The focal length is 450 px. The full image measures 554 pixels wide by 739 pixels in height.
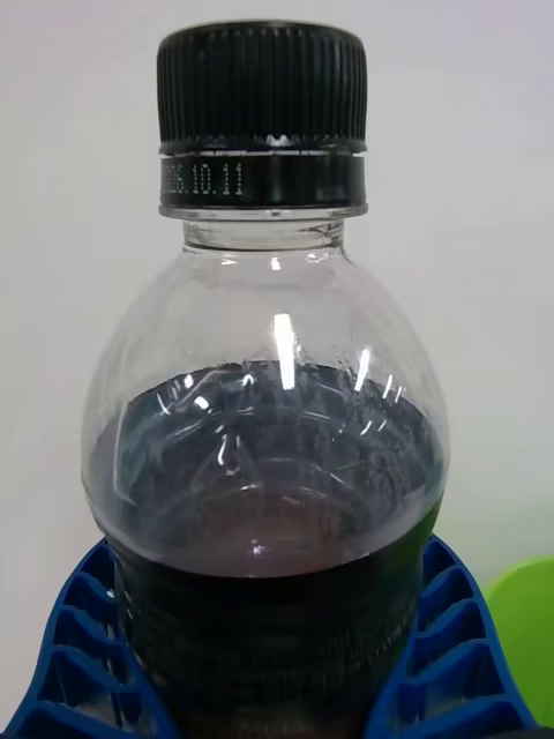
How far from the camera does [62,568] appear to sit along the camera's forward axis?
28.5 cm

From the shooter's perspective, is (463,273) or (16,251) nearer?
(16,251)

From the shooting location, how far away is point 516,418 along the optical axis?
0.980 ft

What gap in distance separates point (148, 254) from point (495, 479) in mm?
267

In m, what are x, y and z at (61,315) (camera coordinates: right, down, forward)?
(-0.114, -0.030, 0.242)

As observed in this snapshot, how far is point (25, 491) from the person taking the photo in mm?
266

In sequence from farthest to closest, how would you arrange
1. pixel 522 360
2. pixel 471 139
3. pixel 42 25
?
pixel 522 360 > pixel 471 139 > pixel 42 25

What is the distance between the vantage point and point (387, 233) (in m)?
0.252

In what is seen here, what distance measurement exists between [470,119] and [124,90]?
0.180 m

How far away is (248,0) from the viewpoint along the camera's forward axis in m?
0.216

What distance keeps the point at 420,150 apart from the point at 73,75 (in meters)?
0.179

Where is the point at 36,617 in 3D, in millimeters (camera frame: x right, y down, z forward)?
(-155, 160, 292)

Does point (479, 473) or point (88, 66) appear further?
point (479, 473)

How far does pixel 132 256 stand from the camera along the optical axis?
0.239 meters

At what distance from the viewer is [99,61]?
0.216 meters

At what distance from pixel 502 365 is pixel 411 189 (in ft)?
0.407

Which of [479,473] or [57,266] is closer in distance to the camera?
[57,266]

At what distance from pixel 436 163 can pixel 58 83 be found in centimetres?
19.6

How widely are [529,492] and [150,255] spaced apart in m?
0.295

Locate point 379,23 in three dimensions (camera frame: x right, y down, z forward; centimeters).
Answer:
(5.2, -17.5, 22.6)

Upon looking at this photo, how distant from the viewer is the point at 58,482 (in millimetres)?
267

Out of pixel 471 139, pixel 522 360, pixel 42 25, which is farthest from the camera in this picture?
pixel 522 360

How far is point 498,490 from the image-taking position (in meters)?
0.312
